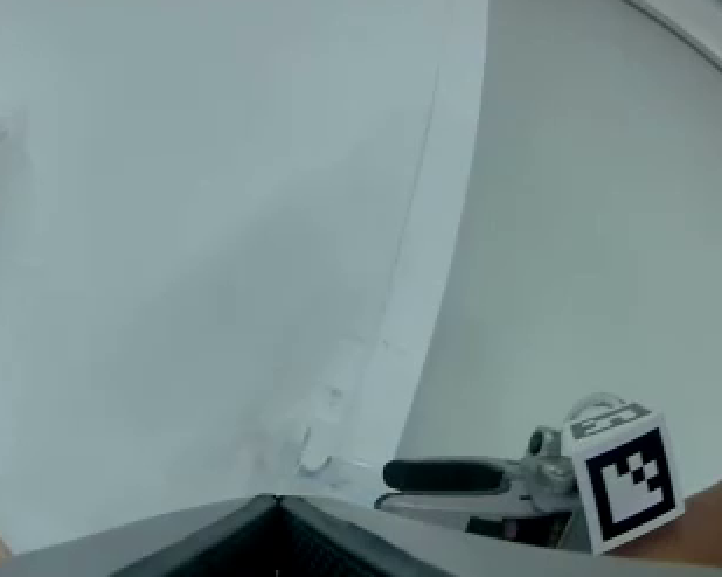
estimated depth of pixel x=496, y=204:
32.8 in
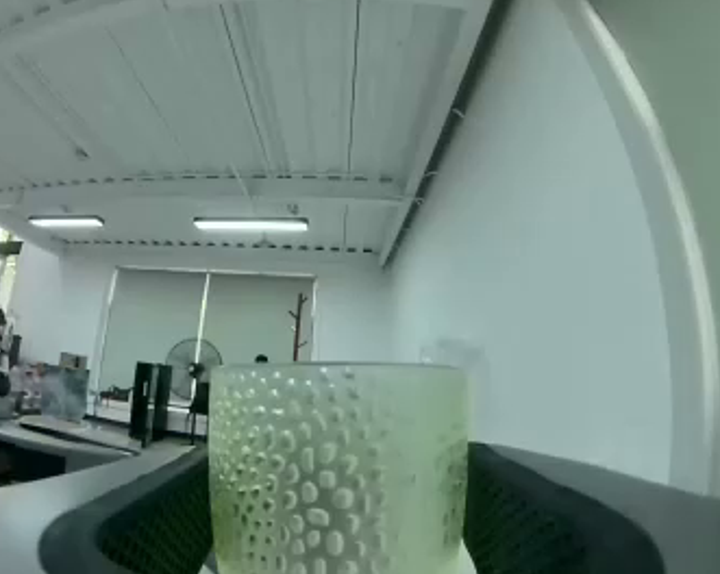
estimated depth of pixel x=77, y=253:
174.4 in
